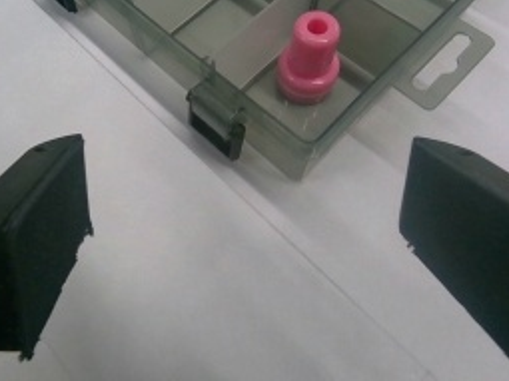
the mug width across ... No mug in view
width across the plug ... 25 mm
